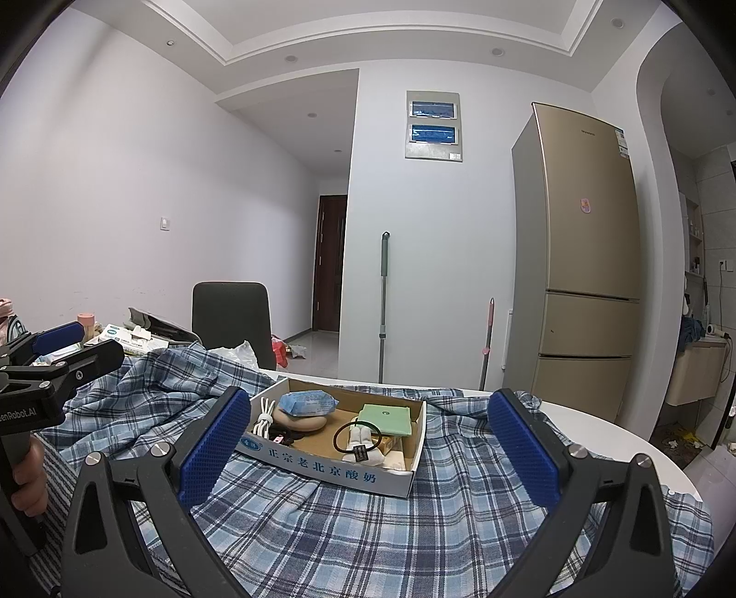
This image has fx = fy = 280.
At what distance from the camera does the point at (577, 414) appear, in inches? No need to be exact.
16 inches
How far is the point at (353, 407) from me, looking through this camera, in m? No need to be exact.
0.44 metres
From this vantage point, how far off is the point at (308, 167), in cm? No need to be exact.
375 centimetres
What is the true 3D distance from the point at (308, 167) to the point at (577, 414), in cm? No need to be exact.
423 centimetres
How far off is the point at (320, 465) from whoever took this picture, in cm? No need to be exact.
26 centimetres
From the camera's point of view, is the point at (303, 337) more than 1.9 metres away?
Yes
